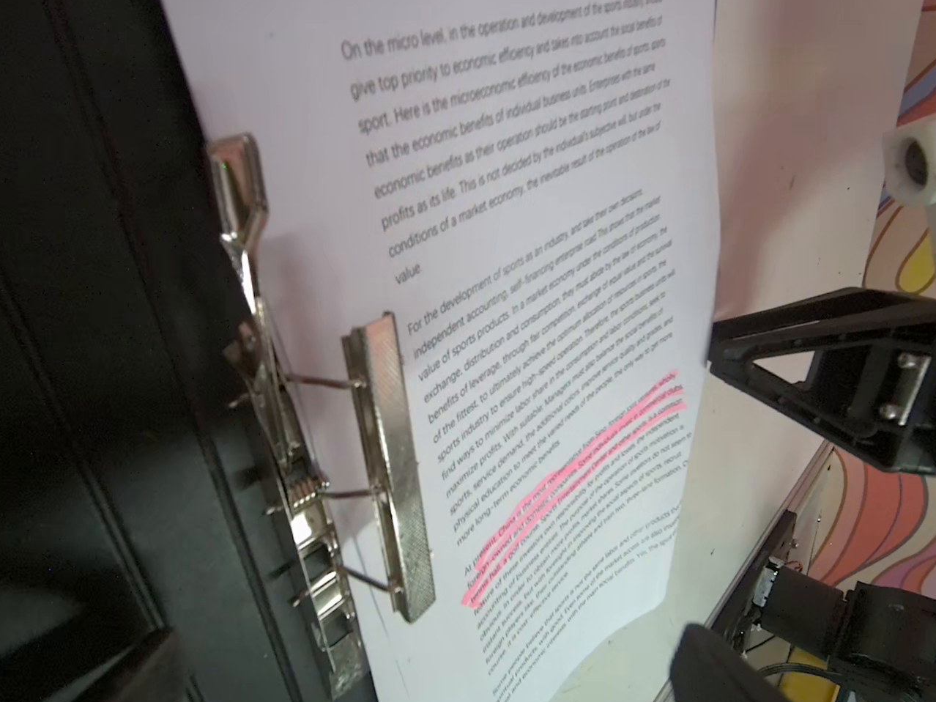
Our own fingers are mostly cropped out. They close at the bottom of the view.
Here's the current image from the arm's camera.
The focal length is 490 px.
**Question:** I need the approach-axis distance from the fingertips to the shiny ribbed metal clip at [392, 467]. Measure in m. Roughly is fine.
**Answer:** 0.02 meters.

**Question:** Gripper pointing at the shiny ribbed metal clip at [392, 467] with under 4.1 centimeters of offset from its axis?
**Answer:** yes

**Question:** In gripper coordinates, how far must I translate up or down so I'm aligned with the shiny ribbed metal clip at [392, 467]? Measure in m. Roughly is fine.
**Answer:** Up: 0.03 meters.

